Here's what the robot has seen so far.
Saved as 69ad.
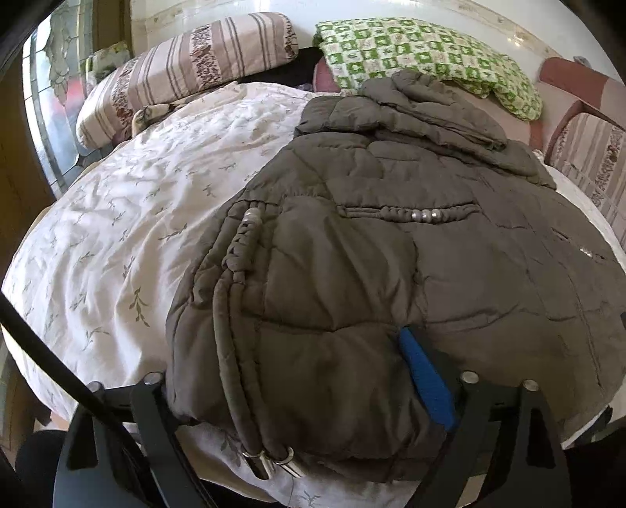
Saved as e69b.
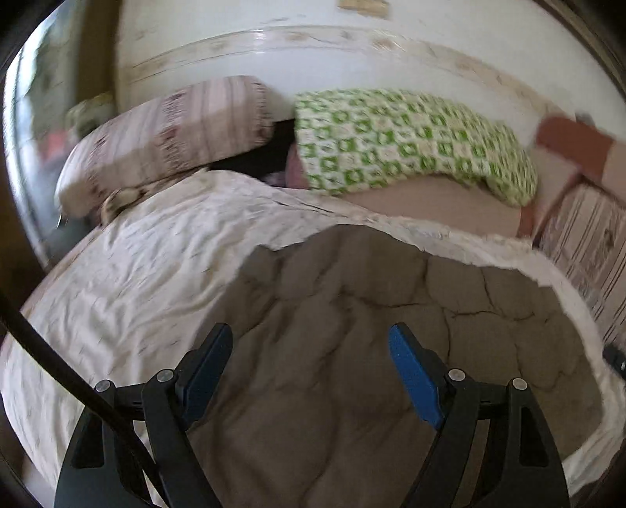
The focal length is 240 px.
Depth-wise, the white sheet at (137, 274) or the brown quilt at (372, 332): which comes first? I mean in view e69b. The brown quilt.
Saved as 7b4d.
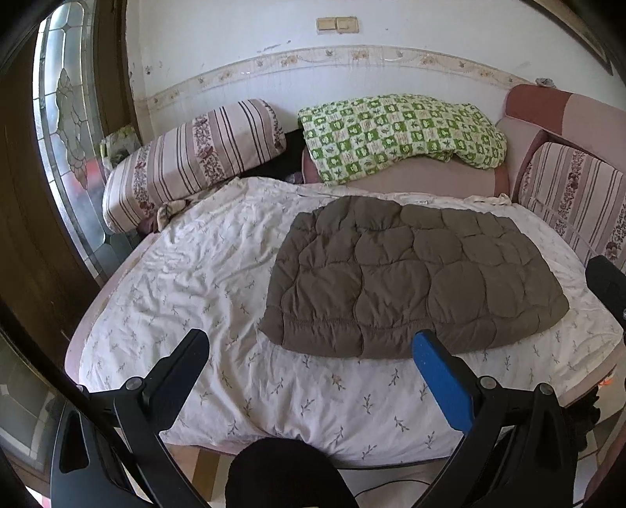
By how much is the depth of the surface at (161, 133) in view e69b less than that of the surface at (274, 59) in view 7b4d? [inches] 10.7 inches.
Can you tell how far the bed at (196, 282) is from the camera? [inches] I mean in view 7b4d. Approx. 18.8 inches.
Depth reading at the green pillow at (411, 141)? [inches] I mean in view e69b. Approx. 18.1 inches.
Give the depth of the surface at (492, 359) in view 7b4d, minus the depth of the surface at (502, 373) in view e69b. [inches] 4.7 inches.
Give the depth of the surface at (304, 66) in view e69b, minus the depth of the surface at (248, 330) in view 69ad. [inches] 21.2 inches.
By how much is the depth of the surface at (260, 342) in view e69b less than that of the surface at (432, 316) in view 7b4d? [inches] 3.3 inches.
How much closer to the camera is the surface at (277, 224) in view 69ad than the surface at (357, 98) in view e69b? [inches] 13.9 inches.
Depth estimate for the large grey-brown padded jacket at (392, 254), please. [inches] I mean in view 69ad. Approx. 4.9 inches.
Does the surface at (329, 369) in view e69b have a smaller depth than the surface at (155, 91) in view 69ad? Yep.
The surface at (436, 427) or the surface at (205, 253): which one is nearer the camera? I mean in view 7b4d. The surface at (436, 427).
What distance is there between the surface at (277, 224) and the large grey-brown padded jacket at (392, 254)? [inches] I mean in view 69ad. Approx. 2.6 inches.
